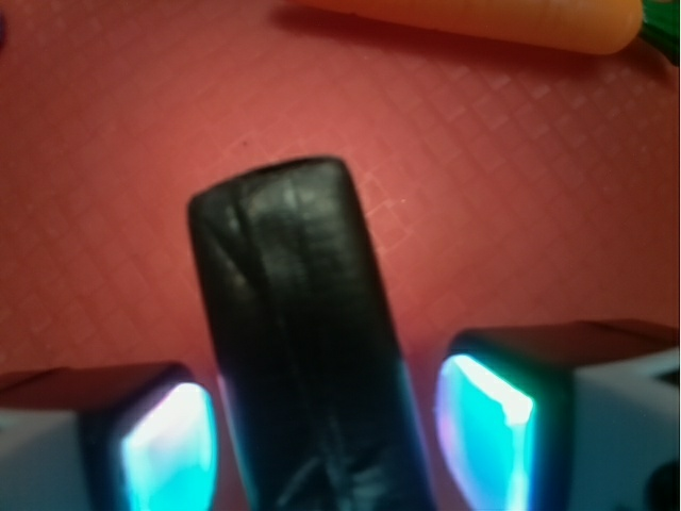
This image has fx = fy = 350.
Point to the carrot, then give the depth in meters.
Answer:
<501, 22>, 0.081 m
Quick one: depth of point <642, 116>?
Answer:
0.096 m
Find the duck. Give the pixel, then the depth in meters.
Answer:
I can't tell, because I don't see any duck.
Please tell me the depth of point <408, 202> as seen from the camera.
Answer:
0.090 m
